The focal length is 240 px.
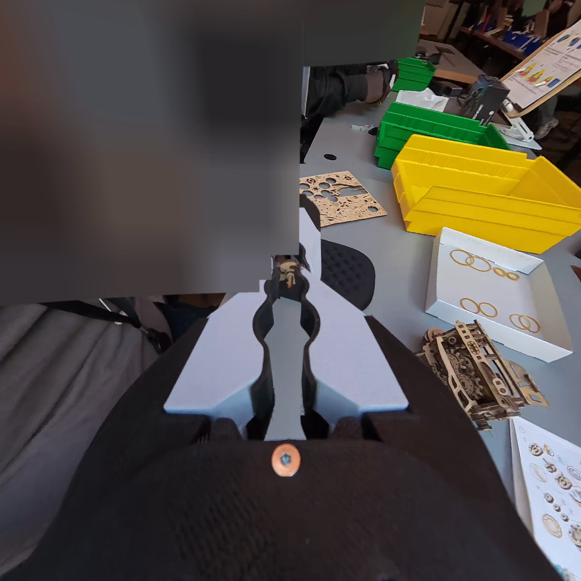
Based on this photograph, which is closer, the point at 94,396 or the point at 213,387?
the point at 213,387

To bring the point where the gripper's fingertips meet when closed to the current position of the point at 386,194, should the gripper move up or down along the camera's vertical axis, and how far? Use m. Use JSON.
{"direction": "up", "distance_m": 0.205}

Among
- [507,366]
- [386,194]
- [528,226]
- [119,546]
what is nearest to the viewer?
[119,546]

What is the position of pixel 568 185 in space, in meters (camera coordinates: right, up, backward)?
(0.513, 0.194, -0.450)

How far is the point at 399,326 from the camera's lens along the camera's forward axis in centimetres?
34.0

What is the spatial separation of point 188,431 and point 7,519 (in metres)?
0.283

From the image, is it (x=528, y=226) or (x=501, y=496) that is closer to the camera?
(x=501, y=496)

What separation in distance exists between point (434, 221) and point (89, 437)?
57.2 centimetres

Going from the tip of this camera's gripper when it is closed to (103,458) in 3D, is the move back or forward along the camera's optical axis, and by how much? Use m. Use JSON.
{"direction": "back", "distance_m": 0.099}

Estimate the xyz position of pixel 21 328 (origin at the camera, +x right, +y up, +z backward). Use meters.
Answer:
(-0.205, -0.029, -0.186)

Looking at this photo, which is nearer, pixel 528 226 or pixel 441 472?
pixel 441 472

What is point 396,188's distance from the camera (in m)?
0.509

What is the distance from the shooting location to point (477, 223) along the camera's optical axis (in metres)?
0.435

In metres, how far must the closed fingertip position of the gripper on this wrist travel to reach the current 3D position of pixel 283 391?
0.172

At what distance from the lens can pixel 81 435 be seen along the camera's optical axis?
0.236 metres

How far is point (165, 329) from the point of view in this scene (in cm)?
40.7

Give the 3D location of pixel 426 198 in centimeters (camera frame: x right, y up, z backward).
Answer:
(22.8, 15.3, -40.8)

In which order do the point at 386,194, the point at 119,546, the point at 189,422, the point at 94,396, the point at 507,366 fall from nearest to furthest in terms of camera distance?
the point at 119,546, the point at 189,422, the point at 507,366, the point at 94,396, the point at 386,194

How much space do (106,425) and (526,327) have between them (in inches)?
19.49

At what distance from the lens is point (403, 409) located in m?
0.064

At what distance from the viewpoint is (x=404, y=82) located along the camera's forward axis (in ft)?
3.770

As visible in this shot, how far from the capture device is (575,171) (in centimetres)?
269.5

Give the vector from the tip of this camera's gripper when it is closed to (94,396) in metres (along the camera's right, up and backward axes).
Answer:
(-0.201, -0.122, -0.098)

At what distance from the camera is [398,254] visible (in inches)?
16.99

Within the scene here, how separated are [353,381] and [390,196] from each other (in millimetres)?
573

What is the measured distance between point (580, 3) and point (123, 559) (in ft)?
25.030

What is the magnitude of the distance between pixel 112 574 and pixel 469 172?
2.411 feet
